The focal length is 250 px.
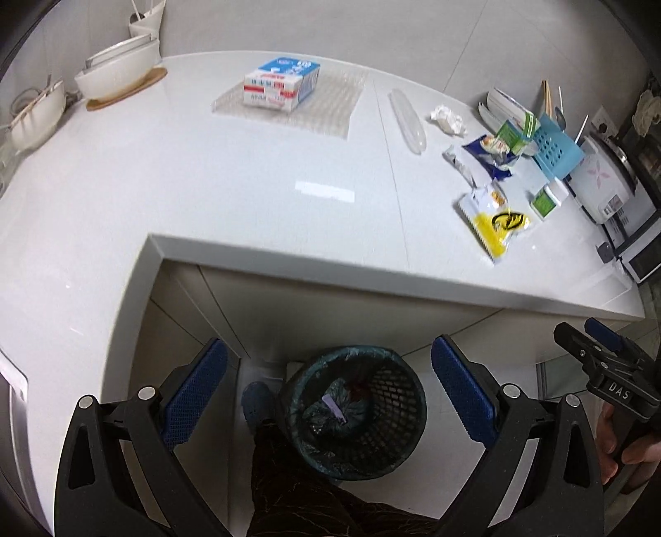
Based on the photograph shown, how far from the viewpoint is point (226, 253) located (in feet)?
0.594

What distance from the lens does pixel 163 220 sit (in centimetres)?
17.0

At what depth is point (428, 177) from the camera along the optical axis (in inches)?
10.23

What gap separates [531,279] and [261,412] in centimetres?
87.3

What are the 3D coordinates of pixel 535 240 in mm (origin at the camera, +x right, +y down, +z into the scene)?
(291, -43, 266)

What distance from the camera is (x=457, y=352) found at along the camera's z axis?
9.1 cm

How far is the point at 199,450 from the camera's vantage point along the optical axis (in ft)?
1.259

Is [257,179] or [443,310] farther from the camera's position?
[443,310]

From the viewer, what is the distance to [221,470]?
0.556 metres

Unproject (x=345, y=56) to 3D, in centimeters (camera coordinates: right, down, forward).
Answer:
(4.1, -50.3, 43.6)

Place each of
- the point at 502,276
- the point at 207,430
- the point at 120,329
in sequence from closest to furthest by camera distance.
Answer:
the point at 120,329 → the point at 502,276 → the point at 207,430

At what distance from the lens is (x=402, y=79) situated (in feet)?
1.518

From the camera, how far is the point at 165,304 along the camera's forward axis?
250 mm

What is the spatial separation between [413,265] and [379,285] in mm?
33

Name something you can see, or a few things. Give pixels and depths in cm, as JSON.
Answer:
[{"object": "blue shoe", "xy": [257, 405], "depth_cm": 78.7}, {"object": "blue-and-white box", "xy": [283, 85], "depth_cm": 22.8}]

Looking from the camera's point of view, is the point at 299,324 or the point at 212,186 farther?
the point at 299,324

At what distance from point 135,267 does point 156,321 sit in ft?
0.353

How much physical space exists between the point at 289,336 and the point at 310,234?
316mm
